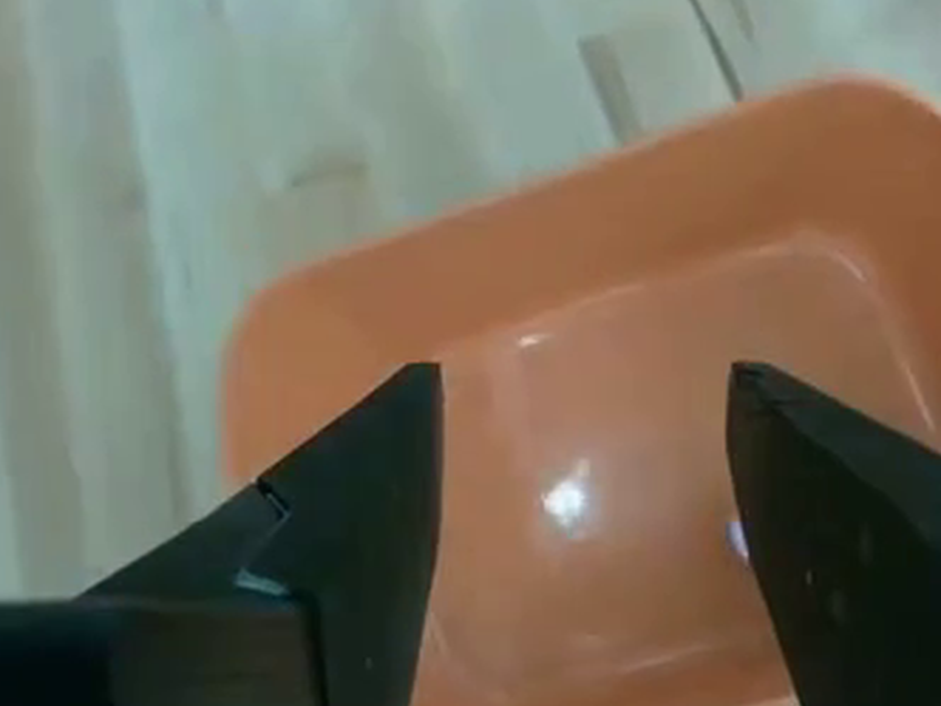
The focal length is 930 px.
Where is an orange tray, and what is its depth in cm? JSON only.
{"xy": [758, 242], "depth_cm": 29.8}
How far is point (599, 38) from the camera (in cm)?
34.2
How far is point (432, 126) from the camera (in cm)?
34.5
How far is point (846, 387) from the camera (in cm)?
28.5
